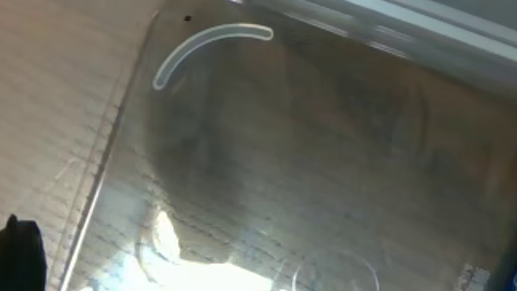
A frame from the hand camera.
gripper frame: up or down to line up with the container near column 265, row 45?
up
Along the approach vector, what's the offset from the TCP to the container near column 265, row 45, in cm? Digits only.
4.2
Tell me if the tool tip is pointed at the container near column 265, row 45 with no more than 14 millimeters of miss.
No
